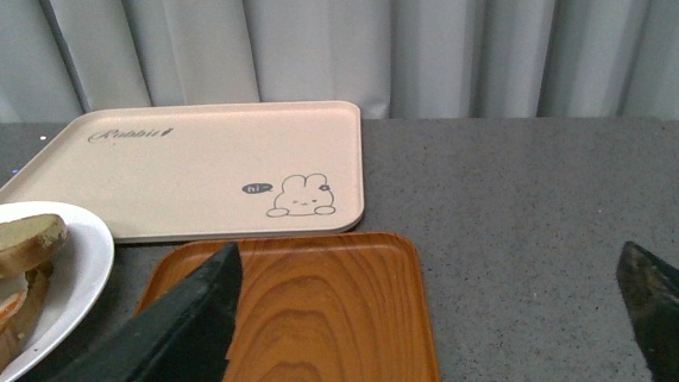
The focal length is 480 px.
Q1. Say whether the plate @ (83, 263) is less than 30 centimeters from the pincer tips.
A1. nope

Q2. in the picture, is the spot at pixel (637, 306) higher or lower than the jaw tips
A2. lower

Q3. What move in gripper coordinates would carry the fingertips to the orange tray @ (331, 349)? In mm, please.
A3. 45 millimeters left, 227 millimeters down and 146 millimeters forward

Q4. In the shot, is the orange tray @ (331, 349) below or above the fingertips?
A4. below

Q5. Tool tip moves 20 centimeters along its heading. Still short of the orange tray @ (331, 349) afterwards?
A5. nope

